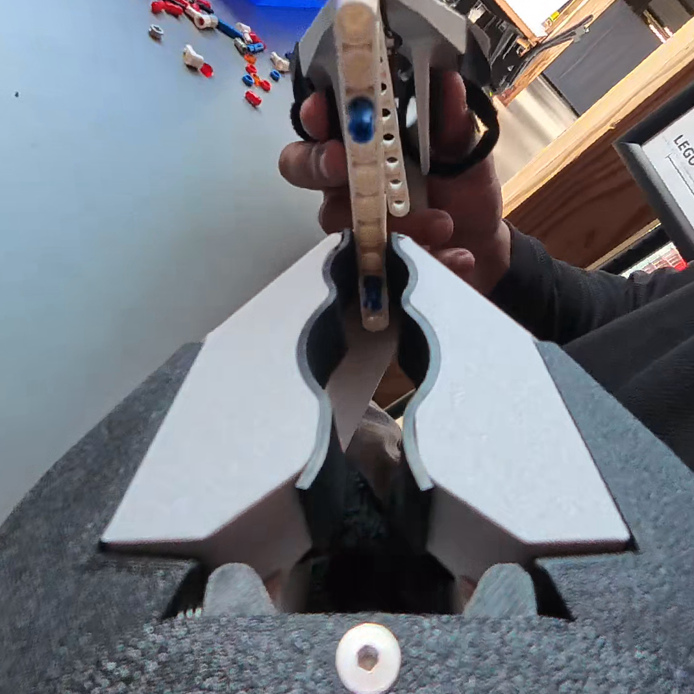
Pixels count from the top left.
### Tell me if point (688,433) is beyond 180 millimetres from the camera. Answer yes or no.
yes

### how far between point (29,202) and point (613,537)
Report lengths in mm.
204 millimetres

### What's the straight distance from point (287,252) over to point (172,603) in mm?
218 millimetres

### What's the range from the camera to point (172,603) in mm?
62 millimetres

